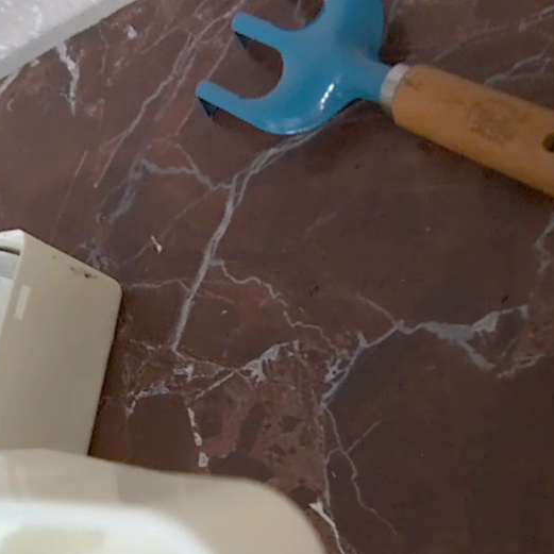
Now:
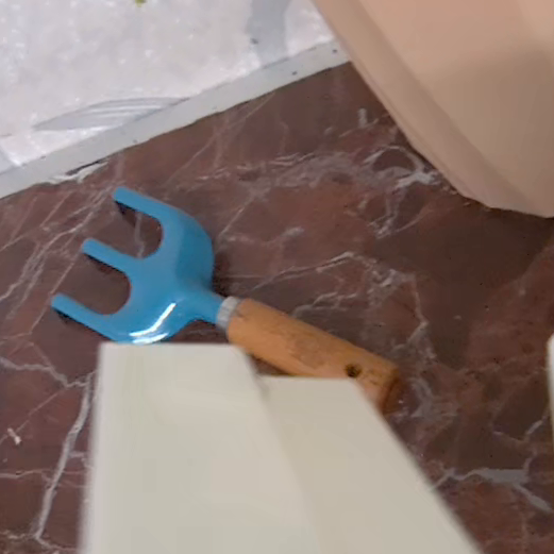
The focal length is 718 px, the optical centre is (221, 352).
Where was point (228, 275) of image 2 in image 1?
[402, 47]
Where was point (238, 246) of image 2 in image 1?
[418, 9]
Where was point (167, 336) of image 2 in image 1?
[323, 124]
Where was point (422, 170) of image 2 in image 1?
out of view
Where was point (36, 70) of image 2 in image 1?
out of view
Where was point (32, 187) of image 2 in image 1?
out of view
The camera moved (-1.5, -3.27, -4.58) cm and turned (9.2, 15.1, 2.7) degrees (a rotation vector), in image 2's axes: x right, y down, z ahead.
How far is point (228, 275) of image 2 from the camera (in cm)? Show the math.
Match in image 1: (402, 47)
Lens distortion: small, but non-square pixels can throw off triangulation
Depth by eye ≈ 36.4 cm
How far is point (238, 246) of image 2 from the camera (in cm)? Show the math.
Match in image 1: (418, 9)
Lens distortion: small, but non-square pixels can throw off triangulation
Depth by eye ≈ 36.8 cm
